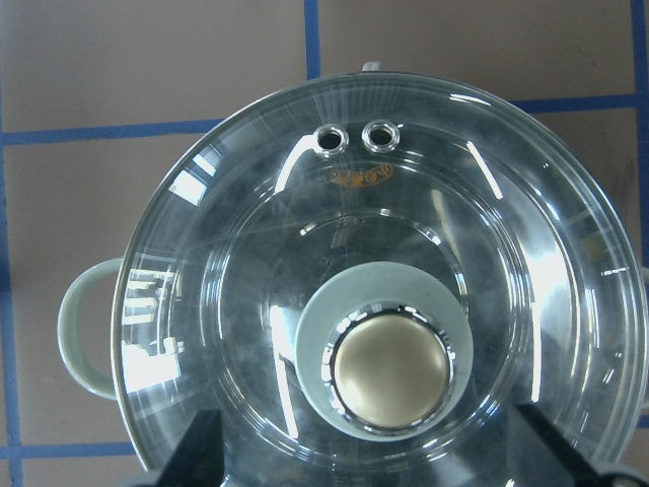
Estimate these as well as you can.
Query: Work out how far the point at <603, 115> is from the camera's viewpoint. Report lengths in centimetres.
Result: around 34.6 centimetres
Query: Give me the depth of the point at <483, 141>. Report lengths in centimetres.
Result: around 22.1 centimetres
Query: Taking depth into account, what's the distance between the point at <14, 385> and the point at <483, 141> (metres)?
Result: around 0.379 metres
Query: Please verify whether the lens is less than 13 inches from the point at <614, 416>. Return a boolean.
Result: true
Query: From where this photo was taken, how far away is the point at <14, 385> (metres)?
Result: around 0.359 metres
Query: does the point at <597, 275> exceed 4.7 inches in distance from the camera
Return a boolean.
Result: true
